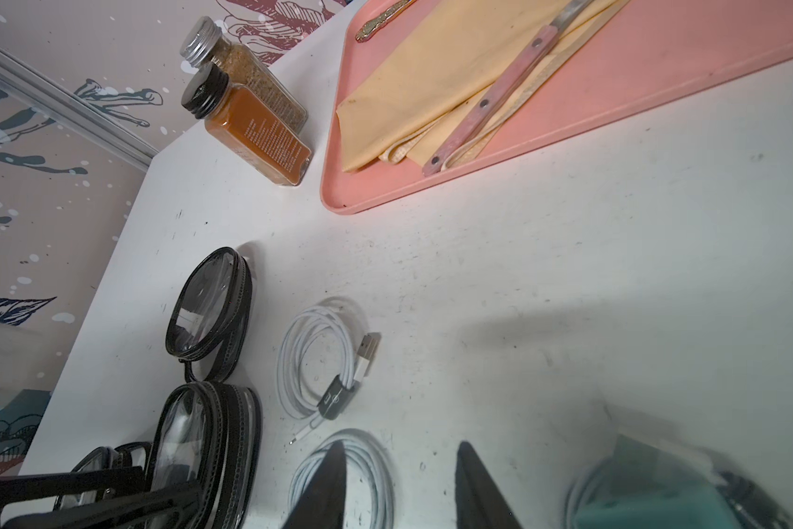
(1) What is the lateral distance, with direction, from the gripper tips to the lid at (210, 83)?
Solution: The TCP must translate sideways to align with the lid at (210, 83), by 15.1 centimetres left.
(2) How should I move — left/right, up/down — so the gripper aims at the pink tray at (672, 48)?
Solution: The gripper is lined up with the pink tray at (672, 48) once it moves 14.5 centimetres right and 11.6 centimetres up.
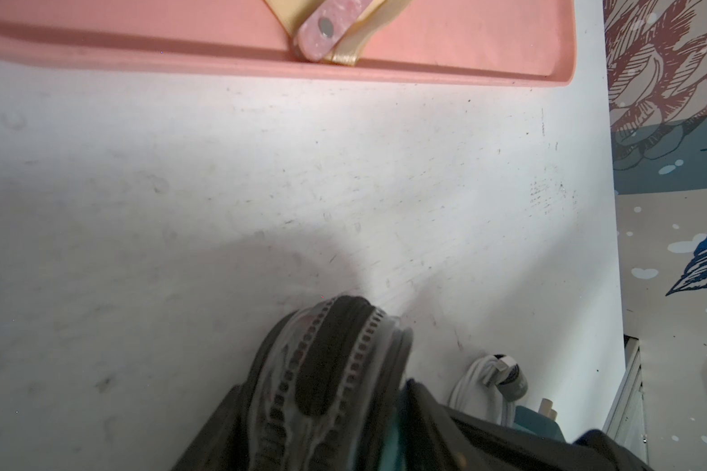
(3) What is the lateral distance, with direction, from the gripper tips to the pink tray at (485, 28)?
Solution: The TCP must translate sideways to align with the pink tray at (485, 28), by 9.7 centimetres right.
